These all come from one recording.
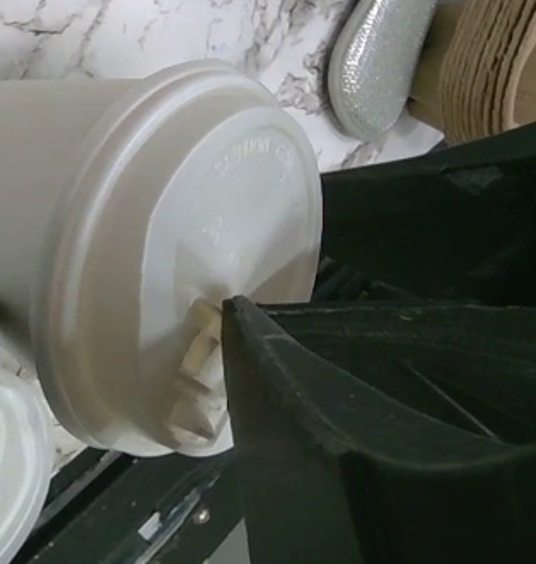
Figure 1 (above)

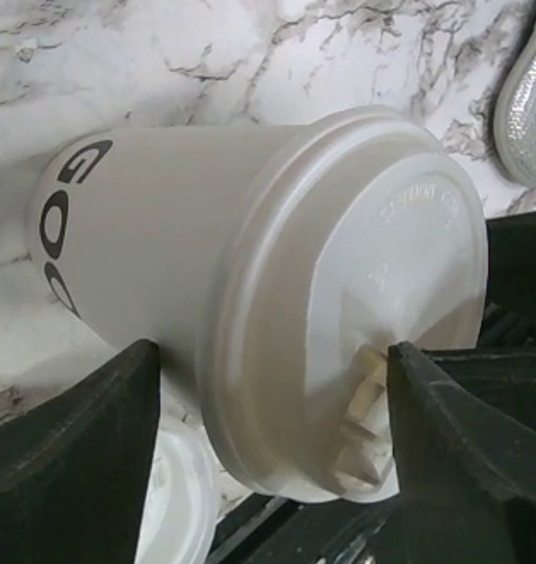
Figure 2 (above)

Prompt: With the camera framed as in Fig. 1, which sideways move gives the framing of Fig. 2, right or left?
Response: left

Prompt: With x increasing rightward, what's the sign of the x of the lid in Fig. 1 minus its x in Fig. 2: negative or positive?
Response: negative

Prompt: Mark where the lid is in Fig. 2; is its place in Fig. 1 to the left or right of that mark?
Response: left

